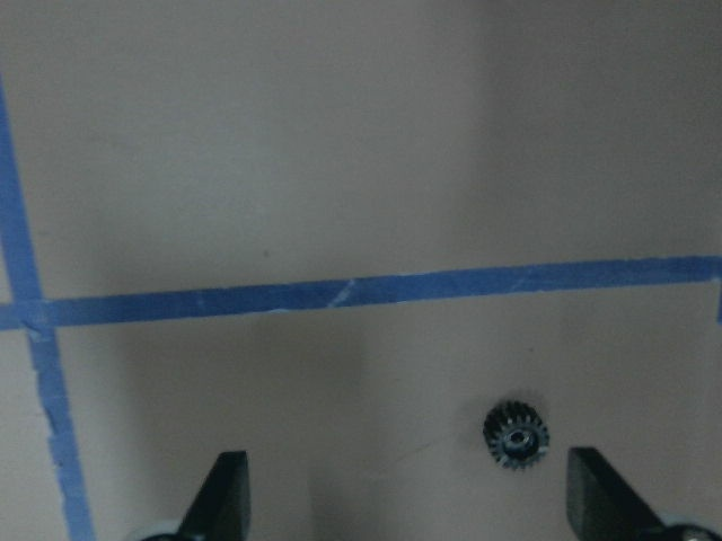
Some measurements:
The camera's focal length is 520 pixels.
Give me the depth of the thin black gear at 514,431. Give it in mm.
Somewhere near 192 mm.

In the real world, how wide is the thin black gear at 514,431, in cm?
I'd estimate 2.2 cm.

